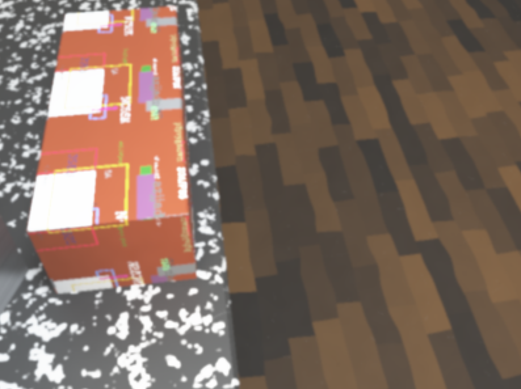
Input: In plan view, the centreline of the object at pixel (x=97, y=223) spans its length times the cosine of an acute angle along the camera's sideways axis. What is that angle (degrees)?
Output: 82 degrees
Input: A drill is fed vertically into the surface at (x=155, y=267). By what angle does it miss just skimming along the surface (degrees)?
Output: 0 degrees
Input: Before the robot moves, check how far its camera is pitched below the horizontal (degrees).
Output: 51 degrees
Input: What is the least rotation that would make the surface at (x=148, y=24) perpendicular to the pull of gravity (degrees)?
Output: 0 degrees
